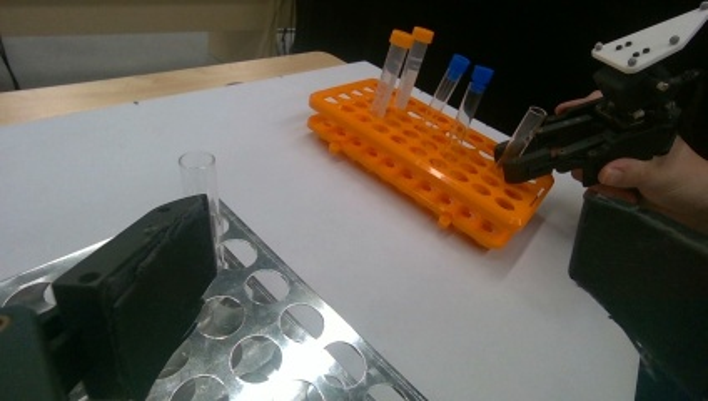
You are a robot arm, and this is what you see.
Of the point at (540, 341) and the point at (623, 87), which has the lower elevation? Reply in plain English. It's the point at (540, 341).
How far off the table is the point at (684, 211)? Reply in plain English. It's 77 millimeters up.
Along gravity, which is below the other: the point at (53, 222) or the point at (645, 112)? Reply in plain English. It's the point at (53, 222).
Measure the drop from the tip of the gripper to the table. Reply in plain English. The drop is 141 millimeters.
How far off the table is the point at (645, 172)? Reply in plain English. It's 101 millimeters up.
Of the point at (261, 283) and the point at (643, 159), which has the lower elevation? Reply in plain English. It's the point at (261, 283).
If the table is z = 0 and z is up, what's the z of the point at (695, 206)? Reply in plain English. Its height is 85 millimeters.
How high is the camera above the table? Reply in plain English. It's 209 millimeters up.
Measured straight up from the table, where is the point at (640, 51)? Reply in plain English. It's 176 millimeters up.
